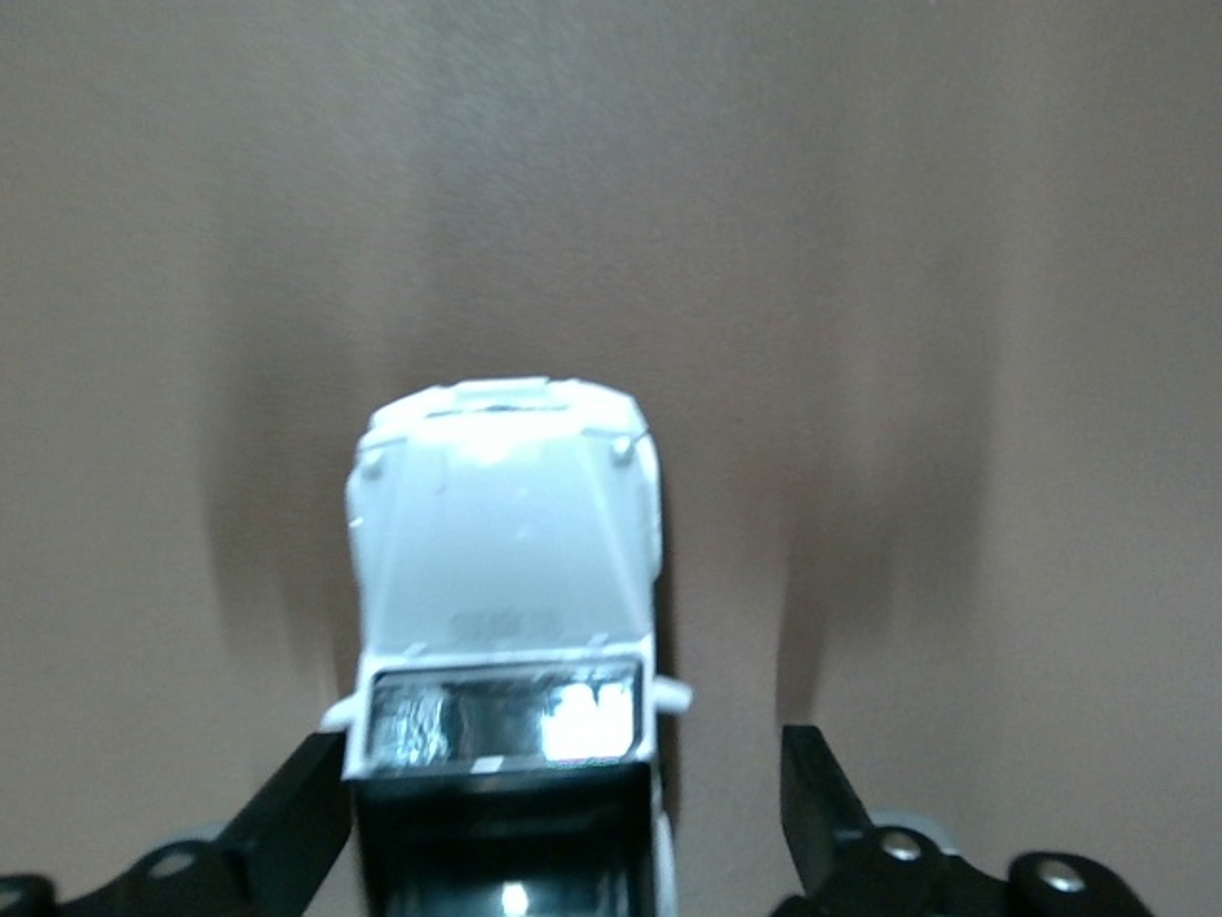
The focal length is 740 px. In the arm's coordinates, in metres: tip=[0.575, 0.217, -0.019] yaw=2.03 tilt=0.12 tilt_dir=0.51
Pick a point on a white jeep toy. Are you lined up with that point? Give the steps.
White jeep toy: at (506, 575)
Where the gripper would land: (570, 746)
Error right in the image ≈ -0.008 m
Error up in the image ≈ 0.051 m
Image right, in the arm's axes = (cos(yaw), sin(yaw)) = (cos(2.03), sin(2.03)) = (-0.443, 0.896)
Image up, in the arm's axes = (-sin(yaw), cos(yaw)) = (-0.896, -0.443)
Move = error right × image right + error up × image up = -0.008 × (-0.443, 0.896) + 0.051 × (-0.896, -0.443) = (-0.042, -0.030) m
Goal = tip + move = (0.575, 0.217) + (-0.042, -0.030) = (0.533, 0.187) m
Length of the move = √((-0.042)² + (-0.030)²) = 0.052 m
Lined up (within 0.02 m)? 0.052 ≥ 0.02, so no
